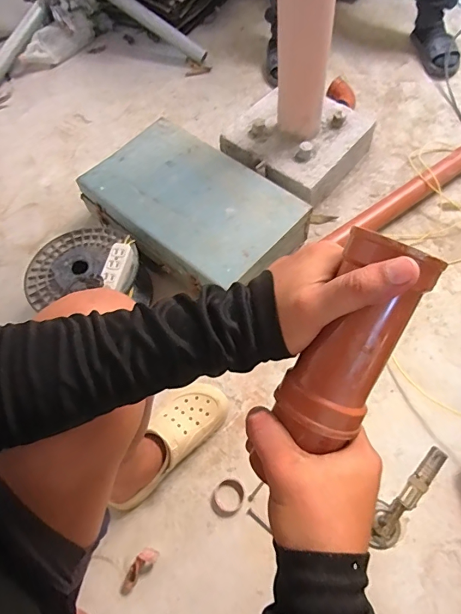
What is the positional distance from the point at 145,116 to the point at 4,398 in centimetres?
119.3

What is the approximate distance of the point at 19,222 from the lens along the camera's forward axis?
3.631 feet

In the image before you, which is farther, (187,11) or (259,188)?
(187,11)

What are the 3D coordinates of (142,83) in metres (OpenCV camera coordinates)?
(-0.288, -0.733, 1.350)

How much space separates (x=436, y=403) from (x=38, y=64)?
5.183 ft

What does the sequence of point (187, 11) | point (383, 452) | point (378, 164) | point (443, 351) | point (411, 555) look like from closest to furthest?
point (411, 555), point (383, 452), point (443, 351), point (378, 164), point (187, 11)

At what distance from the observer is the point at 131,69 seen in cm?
139.2

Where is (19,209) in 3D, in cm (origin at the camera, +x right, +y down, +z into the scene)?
(-58.3, -27.1, 114.4)

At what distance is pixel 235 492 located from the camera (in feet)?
2.55

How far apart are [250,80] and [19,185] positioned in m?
0.78

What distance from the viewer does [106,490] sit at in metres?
0.45

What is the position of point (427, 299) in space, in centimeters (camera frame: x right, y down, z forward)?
(46.3, -1.9, 97.1)

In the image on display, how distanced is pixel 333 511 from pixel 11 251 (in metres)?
1.08

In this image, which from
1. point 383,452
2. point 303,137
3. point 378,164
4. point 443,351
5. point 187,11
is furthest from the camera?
point 187,11

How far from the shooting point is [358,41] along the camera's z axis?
140.2 cm

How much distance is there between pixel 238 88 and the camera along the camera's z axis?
4.367 ft

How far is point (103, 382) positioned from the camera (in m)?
0.31

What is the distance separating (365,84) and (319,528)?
54.67 inches

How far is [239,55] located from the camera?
1434mm

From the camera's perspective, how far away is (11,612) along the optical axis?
0.31 m

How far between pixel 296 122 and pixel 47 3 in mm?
1017

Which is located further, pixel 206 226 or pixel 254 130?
pixel 254 130
